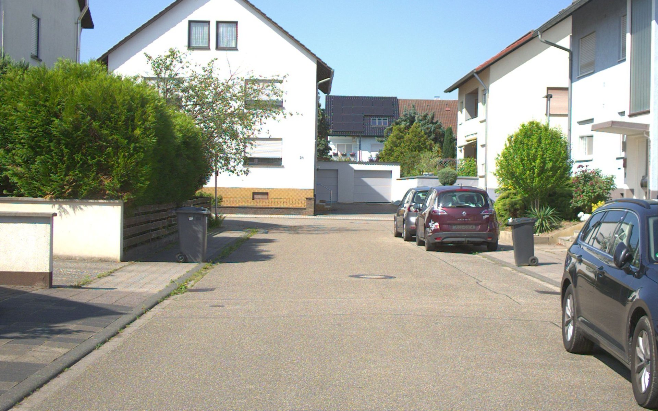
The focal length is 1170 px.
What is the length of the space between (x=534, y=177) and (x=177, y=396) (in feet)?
83.8

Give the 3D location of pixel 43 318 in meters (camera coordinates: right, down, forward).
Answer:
(-3.03, 1.24, 12.54)

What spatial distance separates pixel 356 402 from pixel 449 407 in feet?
2.13

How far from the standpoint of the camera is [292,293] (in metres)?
16.7

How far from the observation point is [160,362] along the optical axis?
33.1 feet

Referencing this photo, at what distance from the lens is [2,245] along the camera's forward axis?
1599 cm

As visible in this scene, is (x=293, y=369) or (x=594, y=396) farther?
(x=293, y=369)

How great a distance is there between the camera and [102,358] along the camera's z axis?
34.6 ft

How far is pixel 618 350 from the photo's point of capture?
367 inches

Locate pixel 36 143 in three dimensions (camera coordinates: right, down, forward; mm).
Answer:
(-5438, -1082, 21979)

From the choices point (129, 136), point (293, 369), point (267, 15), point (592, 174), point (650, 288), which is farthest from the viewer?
point (267, 15)

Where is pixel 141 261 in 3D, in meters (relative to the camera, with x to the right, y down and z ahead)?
(-3.55, 1.13, 22.45)

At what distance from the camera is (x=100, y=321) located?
1268 centimetres

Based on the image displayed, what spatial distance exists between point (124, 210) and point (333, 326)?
1002 cm

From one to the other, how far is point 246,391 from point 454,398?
155cm

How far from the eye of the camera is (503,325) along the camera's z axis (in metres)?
13.3

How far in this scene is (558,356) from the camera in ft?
36.2

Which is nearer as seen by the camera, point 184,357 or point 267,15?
point 184,357

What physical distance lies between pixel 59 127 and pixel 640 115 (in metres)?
16.9

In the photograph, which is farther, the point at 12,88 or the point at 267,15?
the point at 267,15

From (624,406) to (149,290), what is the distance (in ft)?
31.9

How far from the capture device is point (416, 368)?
9833mm

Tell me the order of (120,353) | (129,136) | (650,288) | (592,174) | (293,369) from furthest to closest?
(592,174) > (129,136) > (120,353) > (293,369) > (650,288)
